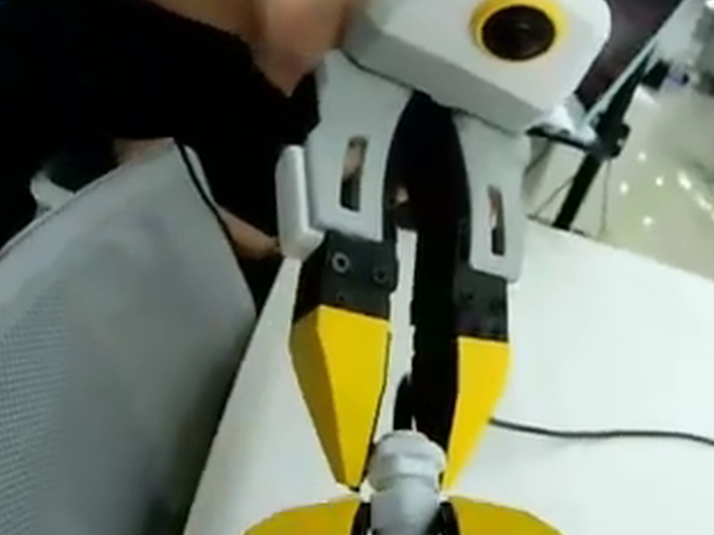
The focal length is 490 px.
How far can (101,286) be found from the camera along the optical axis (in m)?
0.28

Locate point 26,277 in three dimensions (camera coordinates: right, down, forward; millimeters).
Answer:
(-189, 6, 230)

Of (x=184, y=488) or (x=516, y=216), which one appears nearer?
(x=516, y=216)

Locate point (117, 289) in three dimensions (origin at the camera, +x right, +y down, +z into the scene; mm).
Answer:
(-159, 14, 294)

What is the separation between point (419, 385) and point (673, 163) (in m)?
4.66

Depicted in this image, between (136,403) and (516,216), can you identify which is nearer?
(516,216)

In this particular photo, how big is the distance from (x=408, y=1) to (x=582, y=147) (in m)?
0.56

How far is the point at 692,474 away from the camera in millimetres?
371

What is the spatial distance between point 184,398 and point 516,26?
1.077 ft

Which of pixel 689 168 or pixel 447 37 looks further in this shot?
pixel 689 168

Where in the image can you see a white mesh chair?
(24, 430)

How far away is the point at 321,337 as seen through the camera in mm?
128

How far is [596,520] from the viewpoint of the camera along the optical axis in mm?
327

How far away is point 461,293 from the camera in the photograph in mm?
153

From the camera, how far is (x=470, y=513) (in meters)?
0.10

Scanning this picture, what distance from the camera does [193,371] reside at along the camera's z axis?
0.35 metres

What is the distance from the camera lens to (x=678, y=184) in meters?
3.33

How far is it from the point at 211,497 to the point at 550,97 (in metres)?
0.31
